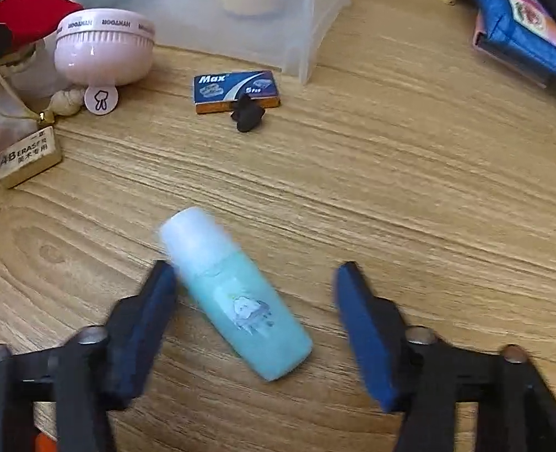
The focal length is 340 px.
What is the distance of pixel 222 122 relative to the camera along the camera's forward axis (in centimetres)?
17.4

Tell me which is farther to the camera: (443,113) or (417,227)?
(443,113)

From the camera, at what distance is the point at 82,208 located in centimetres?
14.2

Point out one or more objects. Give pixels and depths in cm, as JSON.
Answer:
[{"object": "pink round case", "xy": [105, 45], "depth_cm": 13.8}, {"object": "eraser", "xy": [28, 158], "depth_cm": 14.1}, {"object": "teal bottle", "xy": [237, 293], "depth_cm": 11.1}, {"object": "blue Max box", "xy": [237, 92], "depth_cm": 17.6}]

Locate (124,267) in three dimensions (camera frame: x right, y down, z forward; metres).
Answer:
(-0.063, 0.018, 0.130)

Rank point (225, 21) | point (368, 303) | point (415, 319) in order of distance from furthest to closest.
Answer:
point (225, 21)
point (415, 319)
point (368, 303)

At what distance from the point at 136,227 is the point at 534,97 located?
0.308 metres

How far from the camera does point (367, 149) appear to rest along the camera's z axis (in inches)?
6.66

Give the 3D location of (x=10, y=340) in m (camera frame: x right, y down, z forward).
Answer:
(-0.112, 0.054, 0.106)

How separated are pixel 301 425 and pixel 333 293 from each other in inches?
2.06

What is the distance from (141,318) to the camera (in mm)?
84

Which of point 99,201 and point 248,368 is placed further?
point 99,201

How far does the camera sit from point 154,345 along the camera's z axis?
8.8 cm

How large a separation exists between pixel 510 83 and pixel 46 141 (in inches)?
13.33

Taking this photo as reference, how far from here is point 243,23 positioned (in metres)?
0.175

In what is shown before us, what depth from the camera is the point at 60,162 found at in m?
0.155

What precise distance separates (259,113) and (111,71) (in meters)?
0.084

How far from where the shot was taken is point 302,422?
10.5 centimetres
